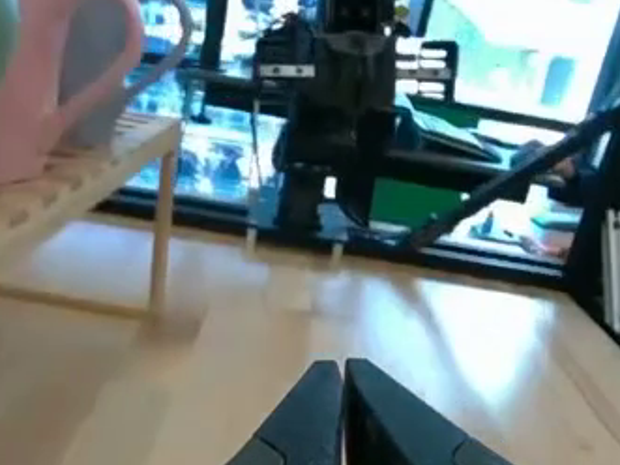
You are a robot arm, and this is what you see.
i need the depth for the spot at pixel (575, 184)
A. 11cm
B. 21cm
C. 78cm
D. 40cm
C
Say the depth of the spot at pixel (613, 250).
A. 35cm
B. 72cm
B
Range to the spot at pixel (463, 338)?
A. 58cm
B. 115cm
C. 29cm
D. 15cm
A
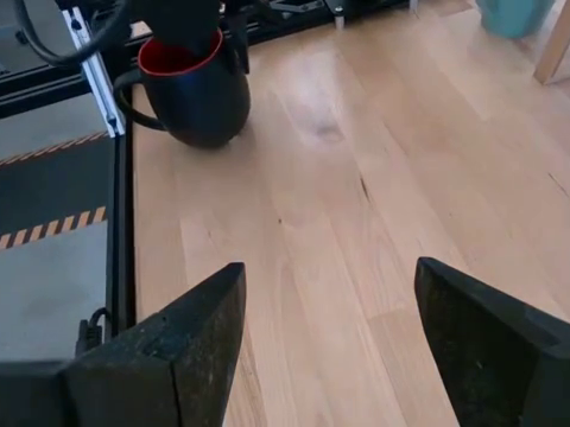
i need the depth for the spot at pixel (375, 239)
A. 22cm
B. 33cm
B
Say the depth of the spot at pixel (378, 297).
A. 19cm
B. 30cm
B
Range to the spot at pixel (147, 300)?
A. 56cm
B. 153cm
C. 34cm
D. 93cm
C
